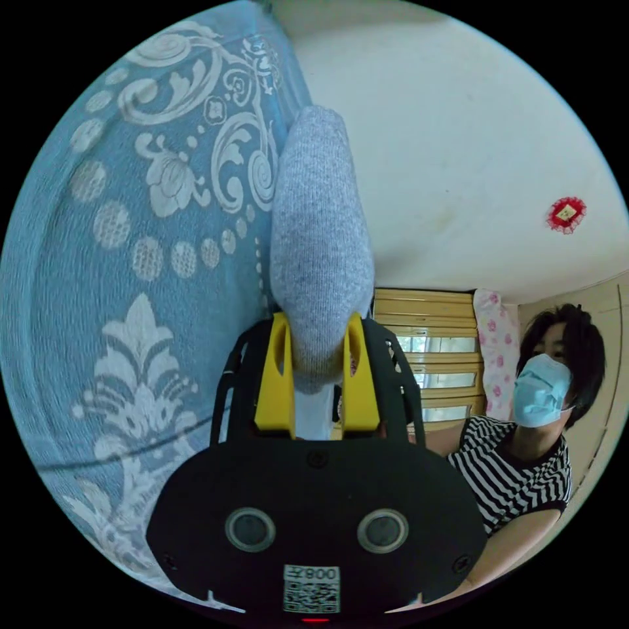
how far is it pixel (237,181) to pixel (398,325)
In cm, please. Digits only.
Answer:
201.2
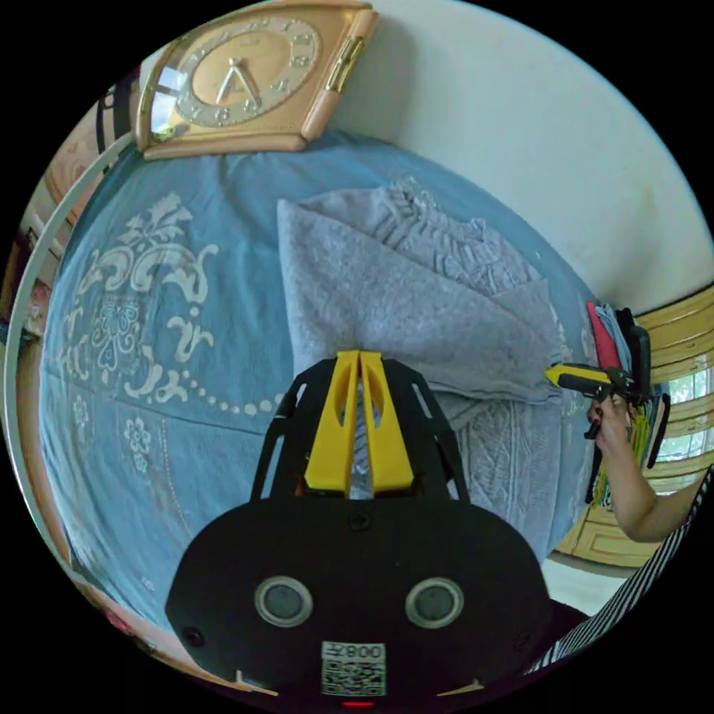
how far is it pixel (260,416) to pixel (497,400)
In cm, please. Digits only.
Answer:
32.4
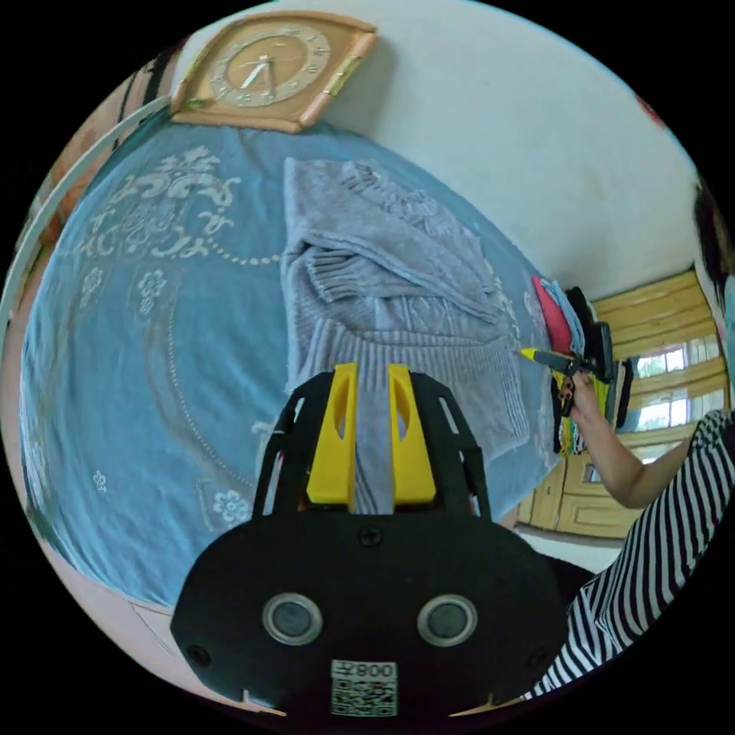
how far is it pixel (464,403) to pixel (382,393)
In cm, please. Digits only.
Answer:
19.1
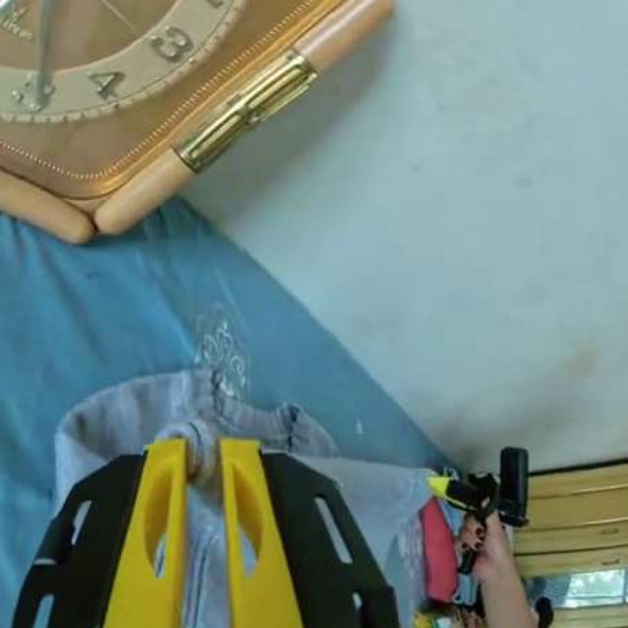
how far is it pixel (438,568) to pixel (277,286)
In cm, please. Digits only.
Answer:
102.1
